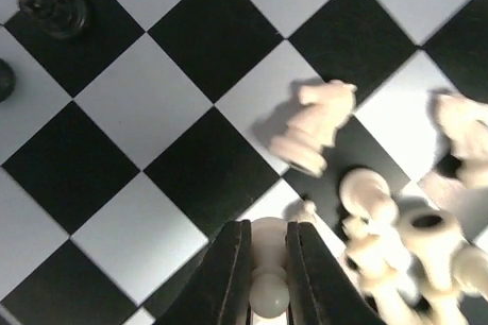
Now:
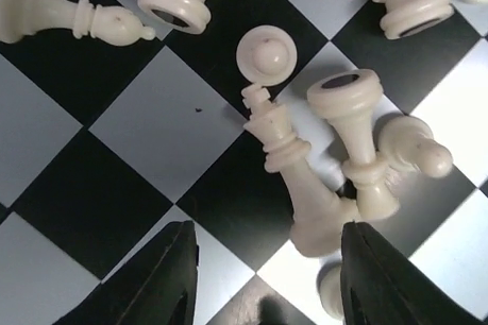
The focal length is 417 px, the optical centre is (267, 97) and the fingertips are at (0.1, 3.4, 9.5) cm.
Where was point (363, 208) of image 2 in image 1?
out of view
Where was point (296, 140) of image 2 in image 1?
[388, 271]
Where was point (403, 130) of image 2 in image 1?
[472, 261]
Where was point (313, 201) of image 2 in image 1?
[401, 321]
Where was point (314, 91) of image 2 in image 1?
[406, 230]
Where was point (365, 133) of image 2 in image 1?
[444, 267]
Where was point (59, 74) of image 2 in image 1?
[191, 195]
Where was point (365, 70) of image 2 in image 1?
[446, 213]
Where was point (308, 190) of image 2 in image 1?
[395, 314]
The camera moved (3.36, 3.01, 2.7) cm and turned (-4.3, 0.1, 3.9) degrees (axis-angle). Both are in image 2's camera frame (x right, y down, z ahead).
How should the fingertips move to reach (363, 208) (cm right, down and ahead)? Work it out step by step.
Match in image 1: out of view, so can't triangulate
Depth ≈ 11.2 cm
Right of the camera = (x - centre x) · depth / focal length = (363 - 267) · 11.2 / 417 = 2.6 cm
Down from the camera = (y - centre y) · depth / focal length = (208 - 97) · 11.2 / 417 = 3.0 cm
From the fingertips = (right, down, depth) - fingertips = (2.6, 3.0, 11.2) - (0.1, 3.4, 9.5) = (2.5, -0.4, 1.7) cm
Would the fingertips close on that exact spot? no
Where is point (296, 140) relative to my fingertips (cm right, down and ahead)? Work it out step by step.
Match in image 1: (388, 271)
Lens distortion: small
Without the rotation = (388, 271) rotated by (4.3, -0.1, -3.9) degrees = (394, 227)
Shift in x = 394 - 296 = 98 px
Pixels from centre = 394 - 267 = 127 px
Depth = (focal length · move right - pixels from centre · move ahead) / shift = (417 · 3.36 - 127 · 2.7) / 98 = (1401.12 - 342.9) / 98 = 1058.22 / 98 = 10.8 cm
Right of the camera = (x - centre x) · depth / focal length = (296 - 267) · 10.8 / 417 = 0.8 cm
Down from the camera = (y - centre y) · depth / focal length = (140 - 97) · 10.8 / 417 = 1.1 cm
From the fingertips = (right, down, depth) - fingertips = (0.8, 1.1, 10.8) - (0.1, 3.4, 9.5) = (0.7, -2.3, 1.3) cm
Would the fingertips close on that exact spot? no
